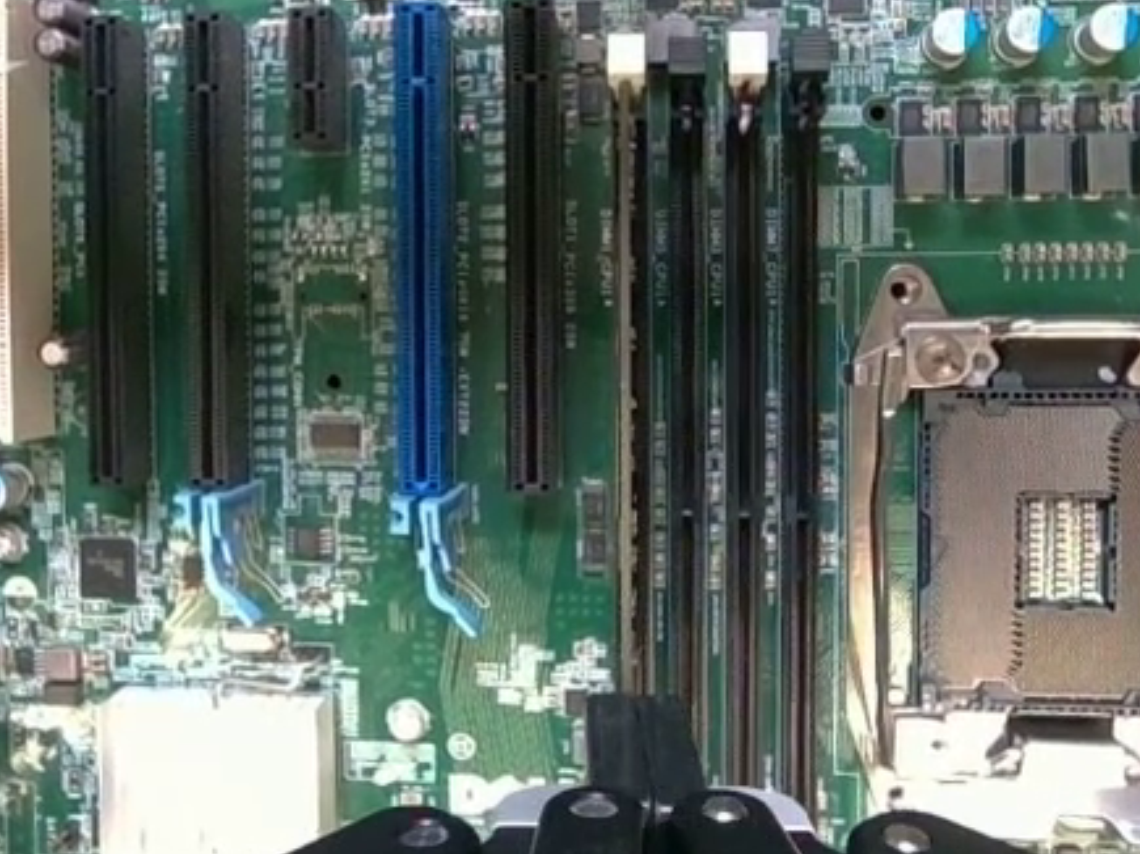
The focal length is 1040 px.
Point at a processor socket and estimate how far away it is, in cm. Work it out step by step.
Position in the image: (1067, 535)
Edges: (1070, 318), (1070, 818)
Apparent size = 818 - 318 = 500 px
True size ≈ 8.8 cm
Depth = focal length · true size / apparent size = 1040 · 8.8 / 500 = 18.3 cm
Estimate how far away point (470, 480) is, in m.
0.198
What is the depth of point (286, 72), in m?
0.191
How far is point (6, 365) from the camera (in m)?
0.192
